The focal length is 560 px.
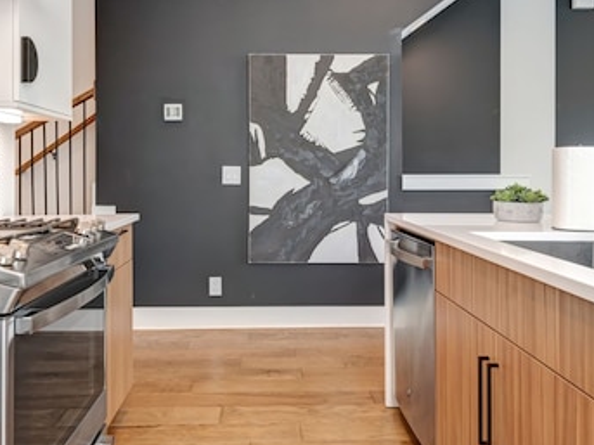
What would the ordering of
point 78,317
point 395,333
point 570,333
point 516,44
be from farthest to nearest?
point 516,44 > point 395,333 > point 78,317 > point 570,333

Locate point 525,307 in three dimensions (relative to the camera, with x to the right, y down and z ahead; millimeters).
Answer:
(521, 190, 1346)

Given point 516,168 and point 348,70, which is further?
point 516,168

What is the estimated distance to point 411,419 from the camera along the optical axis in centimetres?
242

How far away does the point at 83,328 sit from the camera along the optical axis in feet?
5.71

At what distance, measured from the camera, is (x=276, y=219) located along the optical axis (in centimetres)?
392

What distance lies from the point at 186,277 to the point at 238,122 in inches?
45.4

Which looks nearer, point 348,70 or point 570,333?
point 570,333

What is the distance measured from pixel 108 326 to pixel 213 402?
84cm

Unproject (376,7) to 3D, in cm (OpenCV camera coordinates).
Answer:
(56, -153, 392)

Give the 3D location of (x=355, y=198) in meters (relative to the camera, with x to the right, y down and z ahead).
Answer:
(0.40, -0.18, 3.95)

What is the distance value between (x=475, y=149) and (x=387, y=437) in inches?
111

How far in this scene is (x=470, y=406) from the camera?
5.68ft

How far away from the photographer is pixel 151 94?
386 cm

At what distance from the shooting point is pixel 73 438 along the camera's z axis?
1.67 m

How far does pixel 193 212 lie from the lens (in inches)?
155

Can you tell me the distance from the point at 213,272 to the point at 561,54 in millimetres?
3406

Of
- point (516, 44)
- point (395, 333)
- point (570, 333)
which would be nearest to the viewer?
point (570, 333)

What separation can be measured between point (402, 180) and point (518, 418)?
9.47ft

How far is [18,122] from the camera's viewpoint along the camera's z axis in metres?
2.47

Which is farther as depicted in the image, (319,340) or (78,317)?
(319,340)

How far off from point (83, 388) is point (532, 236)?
151 cm

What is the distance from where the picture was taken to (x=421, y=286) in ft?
7.26
